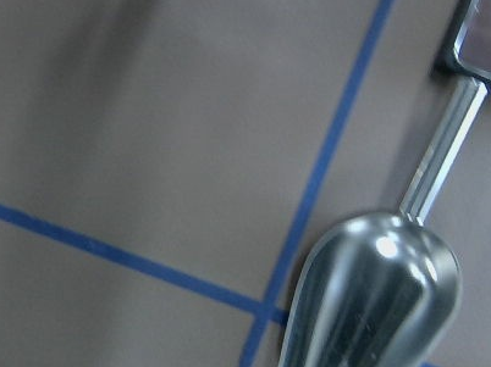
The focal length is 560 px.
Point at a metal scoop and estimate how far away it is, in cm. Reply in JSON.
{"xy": [378, 294], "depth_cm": 36.0}
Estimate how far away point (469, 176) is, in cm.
39.6
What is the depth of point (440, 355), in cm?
38.6
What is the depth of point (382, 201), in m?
0.39
